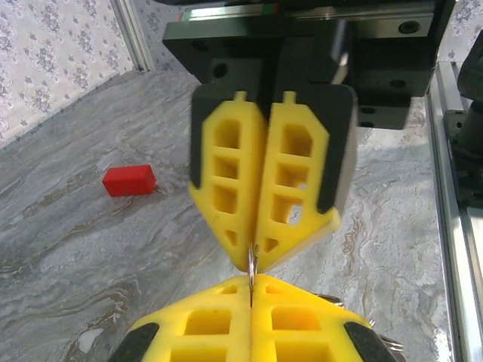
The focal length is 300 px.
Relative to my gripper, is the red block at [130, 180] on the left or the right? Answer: left
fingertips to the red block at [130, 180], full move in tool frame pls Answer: Left 0.156 metres; down 0.095 metres; forward 0.281 metres
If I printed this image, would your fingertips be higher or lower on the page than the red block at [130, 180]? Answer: Lower
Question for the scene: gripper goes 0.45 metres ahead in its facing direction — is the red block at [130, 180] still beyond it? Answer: Nope
